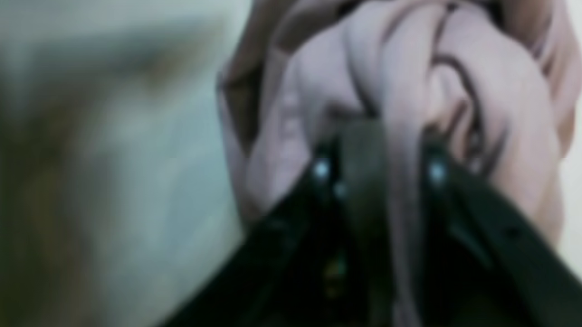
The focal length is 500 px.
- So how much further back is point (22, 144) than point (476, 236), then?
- 7.0 in
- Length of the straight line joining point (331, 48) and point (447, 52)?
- 1.1 in
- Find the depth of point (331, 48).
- 4.9 in
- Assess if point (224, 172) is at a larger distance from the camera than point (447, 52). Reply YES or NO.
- YES
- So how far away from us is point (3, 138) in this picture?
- 10.3 in
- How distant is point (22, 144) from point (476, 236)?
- 9.2 in
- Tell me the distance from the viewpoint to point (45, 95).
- 10.3 in
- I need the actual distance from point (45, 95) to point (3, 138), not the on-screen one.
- 1.1 in
